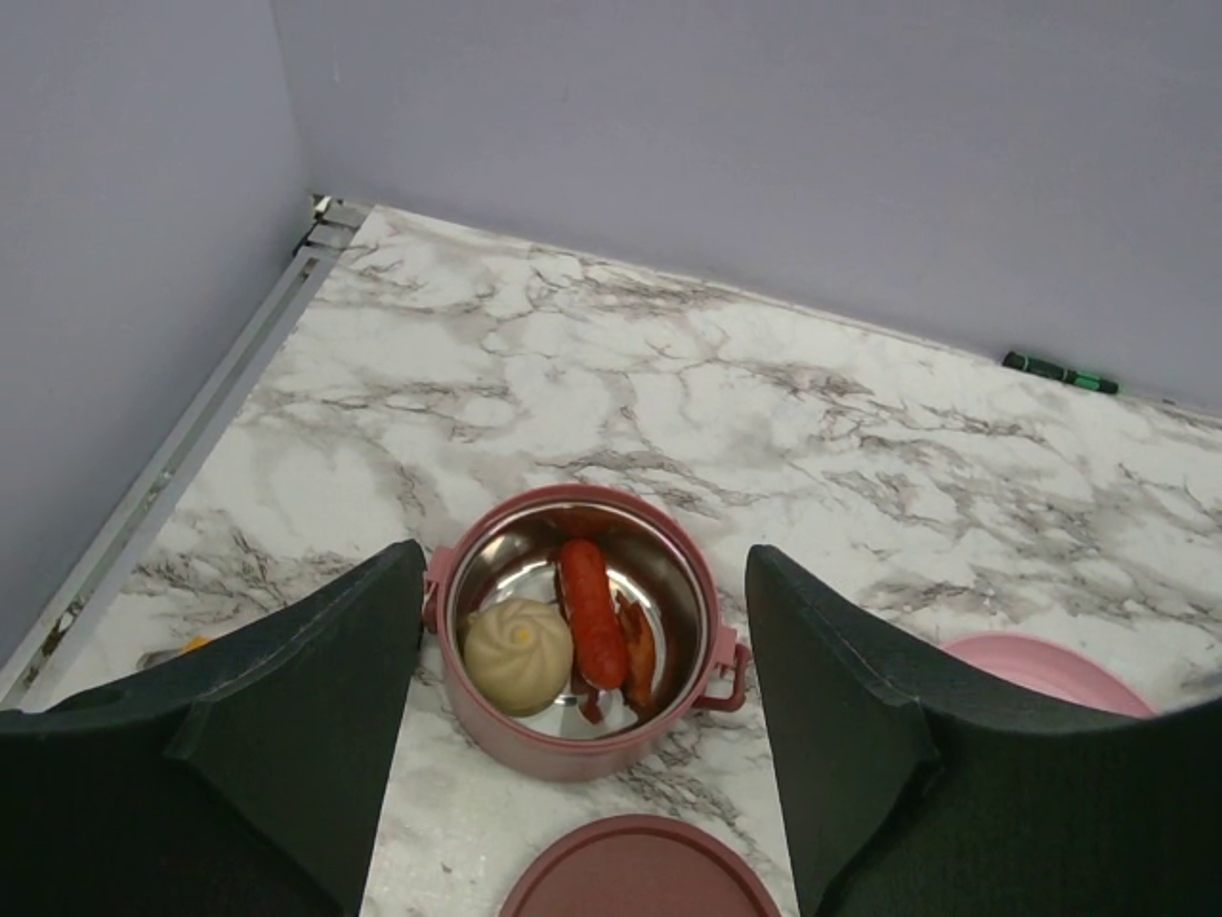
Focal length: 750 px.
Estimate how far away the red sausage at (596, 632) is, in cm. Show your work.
True size ≈ 8.8 cm
Edge pixels: (575, 539), (609, 688)
Size in the image = √((609 − 575)² + (688 − 539)²) = 153 px
Depth = focal length × true size ÷ size in the image = 750 × 8.8 ÷ 153 = 43.1 cm
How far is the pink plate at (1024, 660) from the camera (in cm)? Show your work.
True size ≈ 11.5 cm
Edge pixels: (959, 638), (1142, 699)
Size in the image = √((1142 − 959)² + (699 − 638)²) = 193 px
Depth = focal length × true size ÷ size in the image = 750 × 11.5 ÷ 193 = 44.7 cm
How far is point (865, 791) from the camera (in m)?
0.08
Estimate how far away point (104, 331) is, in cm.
43.5
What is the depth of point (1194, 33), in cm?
44.5
